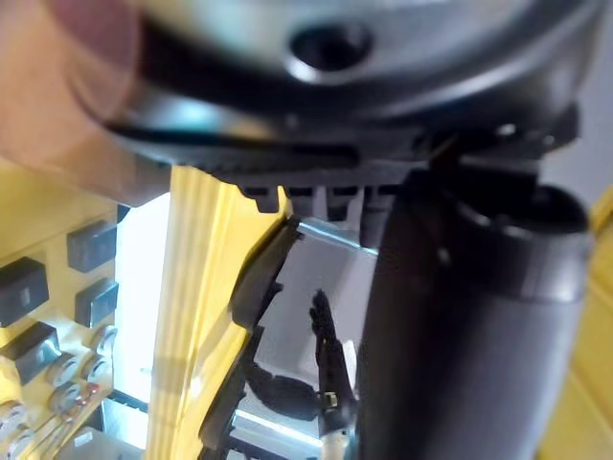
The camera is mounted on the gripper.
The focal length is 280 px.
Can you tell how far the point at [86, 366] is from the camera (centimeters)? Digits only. 86.7
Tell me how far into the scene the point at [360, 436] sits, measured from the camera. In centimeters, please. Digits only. 7.0
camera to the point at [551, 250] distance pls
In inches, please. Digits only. 1.6
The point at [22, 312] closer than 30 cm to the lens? no
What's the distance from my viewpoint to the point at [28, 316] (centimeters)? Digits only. 74.6
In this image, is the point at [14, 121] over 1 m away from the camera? no
